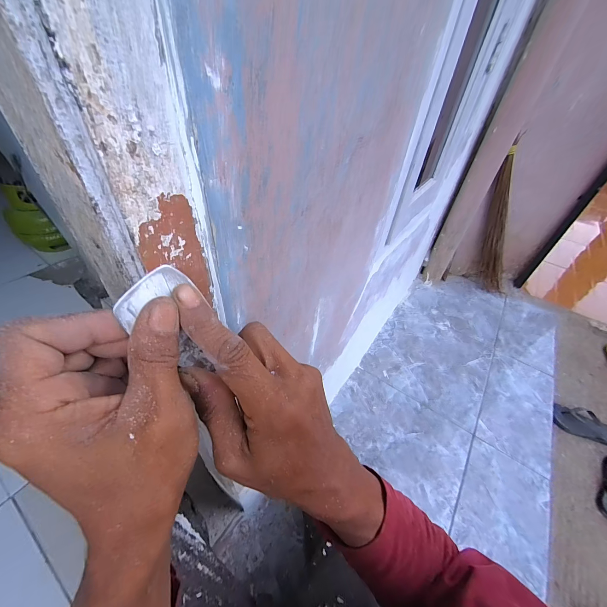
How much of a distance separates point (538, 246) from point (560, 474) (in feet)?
2.919

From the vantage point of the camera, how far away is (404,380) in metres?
0.935

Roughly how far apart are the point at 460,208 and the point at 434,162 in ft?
1.607

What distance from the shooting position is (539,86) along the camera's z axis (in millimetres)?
807

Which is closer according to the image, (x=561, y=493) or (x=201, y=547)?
(x=201, y=547)

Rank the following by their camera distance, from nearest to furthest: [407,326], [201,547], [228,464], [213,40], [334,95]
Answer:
[213,40], [228,464], [334,95], [201,547], [407,326]

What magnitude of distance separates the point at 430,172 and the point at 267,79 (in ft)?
2.184

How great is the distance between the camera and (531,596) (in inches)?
9.98

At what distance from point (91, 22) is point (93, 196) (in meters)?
0.062

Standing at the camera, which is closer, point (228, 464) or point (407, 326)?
point (228, 464)

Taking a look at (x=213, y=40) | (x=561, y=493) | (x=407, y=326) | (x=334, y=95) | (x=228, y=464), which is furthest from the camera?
(x=407, y=326)

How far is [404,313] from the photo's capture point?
1166mm

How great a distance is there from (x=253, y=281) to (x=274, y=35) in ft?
0.519

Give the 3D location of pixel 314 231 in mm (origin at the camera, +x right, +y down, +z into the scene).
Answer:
(11, -76, 295)

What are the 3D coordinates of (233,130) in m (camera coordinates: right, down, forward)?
(-0.040, -0.099, 0.158)

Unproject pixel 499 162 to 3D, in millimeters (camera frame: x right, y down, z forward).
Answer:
(680, -490, 966)

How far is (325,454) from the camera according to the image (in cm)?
19.7

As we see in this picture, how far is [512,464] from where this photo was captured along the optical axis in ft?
2.528

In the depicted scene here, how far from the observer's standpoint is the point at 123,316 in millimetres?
152

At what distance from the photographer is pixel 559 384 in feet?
3.529

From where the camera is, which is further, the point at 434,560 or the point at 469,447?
the point at 469,447

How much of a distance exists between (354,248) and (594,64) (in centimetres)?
106.0

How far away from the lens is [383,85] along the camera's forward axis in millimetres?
279
